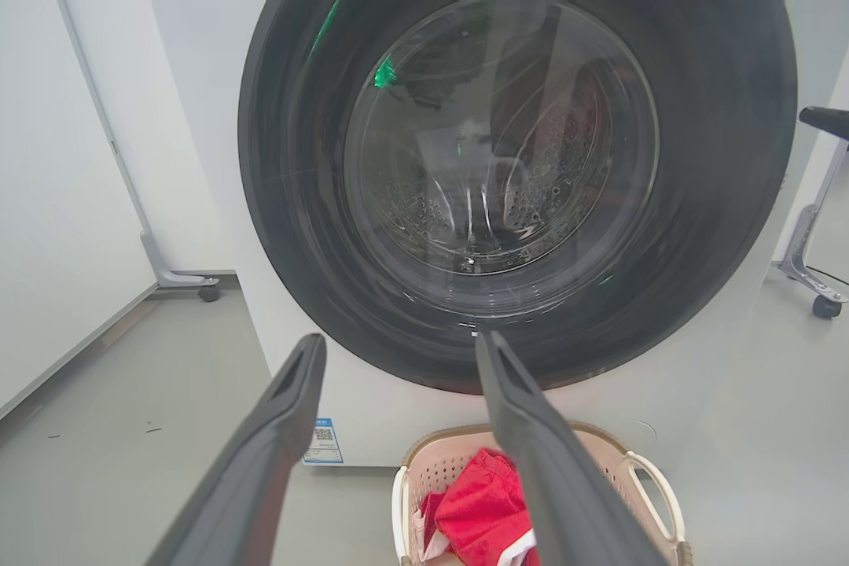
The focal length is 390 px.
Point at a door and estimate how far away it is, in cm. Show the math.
Position in the image: (718, 197)
Edge pixels: (245, 196), (775, 196)
Size in pixels = 775 - 245 = 530 px
Real size ≈ 40.8 cm
Distance = focal length · real size / size in pixels = 390 · 40.8 / 530 = 30.0 cm
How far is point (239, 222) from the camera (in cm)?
38.6
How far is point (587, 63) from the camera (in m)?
0.301
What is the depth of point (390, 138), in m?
0.369
